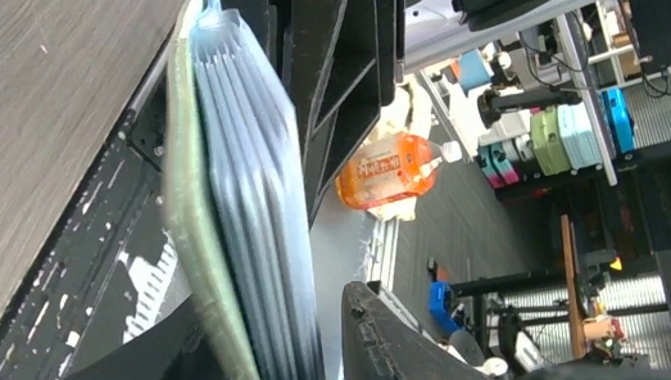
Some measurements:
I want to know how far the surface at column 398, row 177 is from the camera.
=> Its depth is about 88 centimeters.
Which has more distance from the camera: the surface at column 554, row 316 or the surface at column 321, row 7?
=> The surface at column 554, row 316 lies farther out.
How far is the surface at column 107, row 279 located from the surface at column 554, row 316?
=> About 401 centimeters, straight-line.
